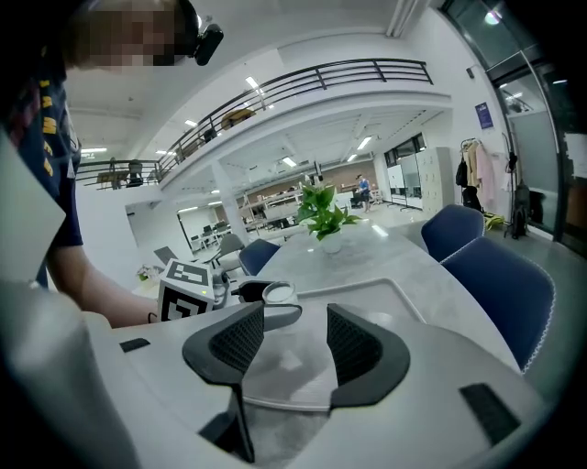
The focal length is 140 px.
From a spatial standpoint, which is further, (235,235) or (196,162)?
(196,162)

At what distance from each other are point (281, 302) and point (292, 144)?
4014 mm

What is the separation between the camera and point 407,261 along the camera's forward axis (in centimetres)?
37.9

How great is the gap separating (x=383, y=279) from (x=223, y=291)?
35.9 centimetres

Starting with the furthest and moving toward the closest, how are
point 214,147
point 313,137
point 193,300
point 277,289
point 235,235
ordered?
point 313,137 > point 214,147 > point 235,235 > point 277,289 > point 193,300

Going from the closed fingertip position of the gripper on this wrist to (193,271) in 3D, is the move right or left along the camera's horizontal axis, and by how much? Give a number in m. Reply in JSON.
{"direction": "left", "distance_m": 0.129}

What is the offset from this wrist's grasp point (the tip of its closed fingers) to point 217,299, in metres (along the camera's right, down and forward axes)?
(-0.096, 0.031, 0.054)

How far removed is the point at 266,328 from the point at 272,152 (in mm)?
4209

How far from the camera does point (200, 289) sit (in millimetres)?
135

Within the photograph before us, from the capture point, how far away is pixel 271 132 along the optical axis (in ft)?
7.144

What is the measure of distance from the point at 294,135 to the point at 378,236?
3328 millimetres

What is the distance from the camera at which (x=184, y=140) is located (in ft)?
9.009

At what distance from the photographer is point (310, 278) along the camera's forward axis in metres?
0.466

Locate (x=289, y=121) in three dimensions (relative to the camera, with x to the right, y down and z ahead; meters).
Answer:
(-0.109, -2.056, 2.059)

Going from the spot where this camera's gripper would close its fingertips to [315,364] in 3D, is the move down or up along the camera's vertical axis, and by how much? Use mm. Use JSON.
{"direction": "down", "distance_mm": 165}

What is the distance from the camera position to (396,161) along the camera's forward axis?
447.5cm

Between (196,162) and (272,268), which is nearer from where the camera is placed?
(272,268)

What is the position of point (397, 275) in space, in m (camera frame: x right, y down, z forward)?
(0.297, 0.114, 0.342)

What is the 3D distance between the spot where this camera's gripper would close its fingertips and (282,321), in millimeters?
90

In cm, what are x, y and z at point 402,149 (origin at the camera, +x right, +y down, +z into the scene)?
(408.5, -331.2, 400.6)

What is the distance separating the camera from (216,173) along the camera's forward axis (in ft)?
8.622

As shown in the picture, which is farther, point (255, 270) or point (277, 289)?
point (255, 270)

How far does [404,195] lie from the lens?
4.527 metres

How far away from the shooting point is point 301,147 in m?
3.649

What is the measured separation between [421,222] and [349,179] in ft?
10.975

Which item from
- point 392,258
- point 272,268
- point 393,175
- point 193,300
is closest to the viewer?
point 193,300

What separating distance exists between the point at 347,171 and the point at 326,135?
2.363 metres
